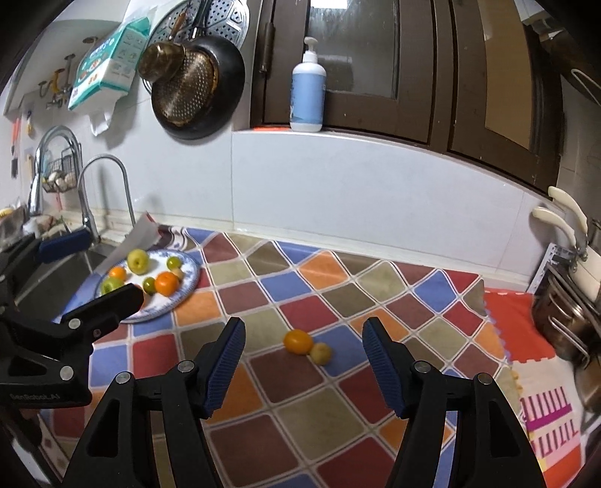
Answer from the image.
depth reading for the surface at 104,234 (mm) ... 519
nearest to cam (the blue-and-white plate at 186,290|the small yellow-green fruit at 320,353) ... small yellow-green fruit
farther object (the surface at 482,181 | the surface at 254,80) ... surface at 254,80
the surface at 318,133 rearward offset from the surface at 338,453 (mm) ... 192
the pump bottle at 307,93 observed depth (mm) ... 316
